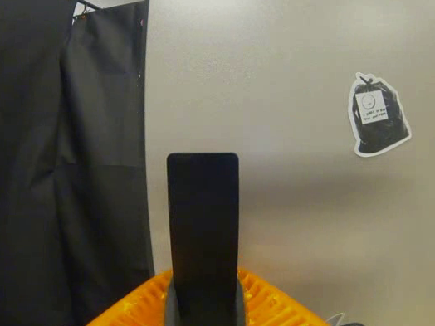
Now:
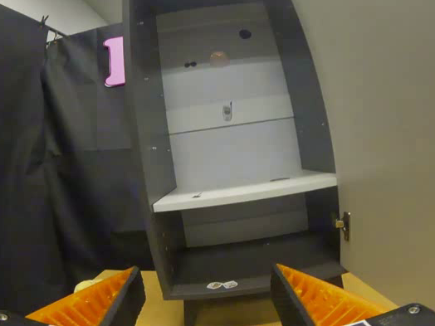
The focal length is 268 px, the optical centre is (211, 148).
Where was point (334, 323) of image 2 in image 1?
on the gripper
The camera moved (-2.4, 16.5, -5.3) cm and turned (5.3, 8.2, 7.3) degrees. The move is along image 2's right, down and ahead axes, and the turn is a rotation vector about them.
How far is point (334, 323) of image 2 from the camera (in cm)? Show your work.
Same point in image 1: it moves with the camera, so can't triangulate
Depth by eye ≈ 7.6 cm
